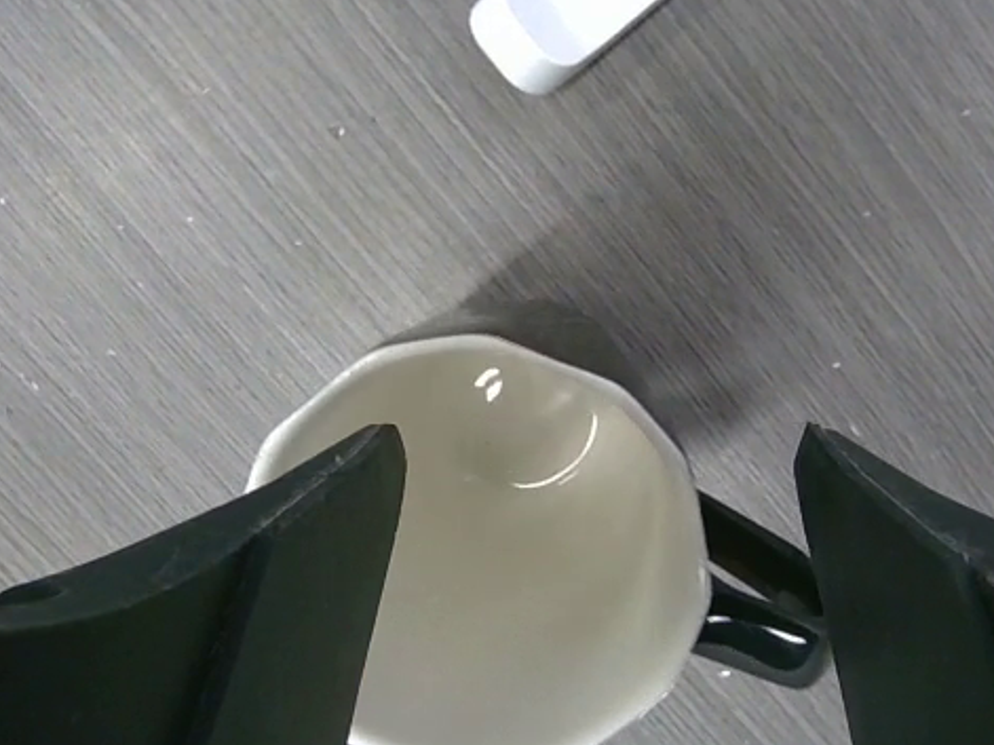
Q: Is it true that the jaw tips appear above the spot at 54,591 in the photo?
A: Yes.
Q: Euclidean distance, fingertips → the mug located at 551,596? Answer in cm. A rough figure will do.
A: 5 centimetres.
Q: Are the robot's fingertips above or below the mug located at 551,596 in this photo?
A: Above.
